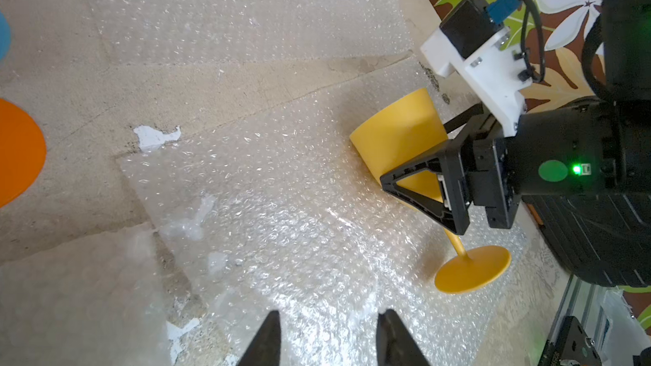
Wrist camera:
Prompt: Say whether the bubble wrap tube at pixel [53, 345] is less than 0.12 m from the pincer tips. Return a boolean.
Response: False

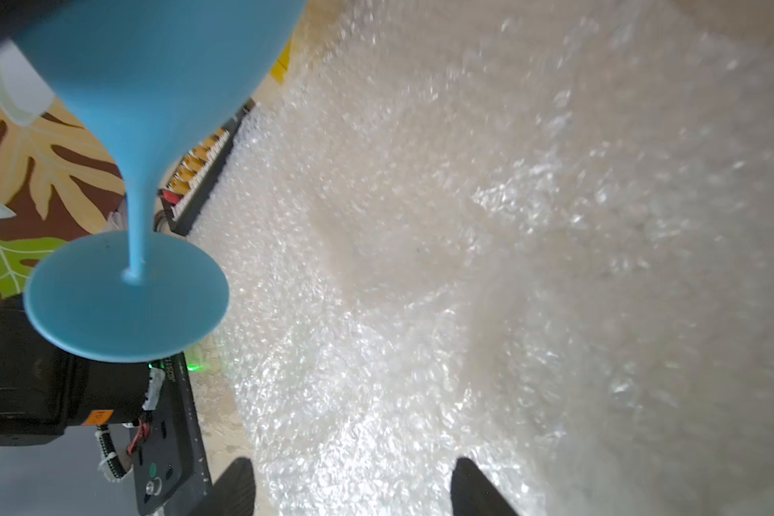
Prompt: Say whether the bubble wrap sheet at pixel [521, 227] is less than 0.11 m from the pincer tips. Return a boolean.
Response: False

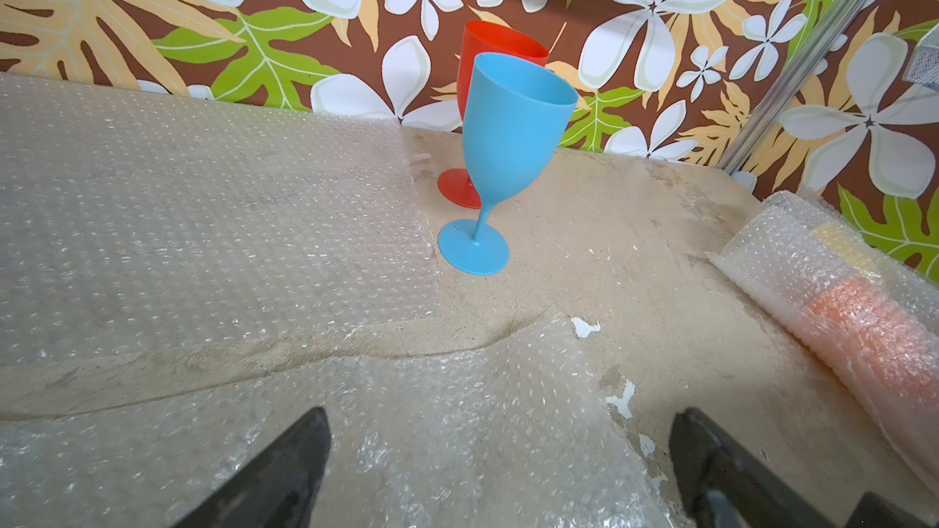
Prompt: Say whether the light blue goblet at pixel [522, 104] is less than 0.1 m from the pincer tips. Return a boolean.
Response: False

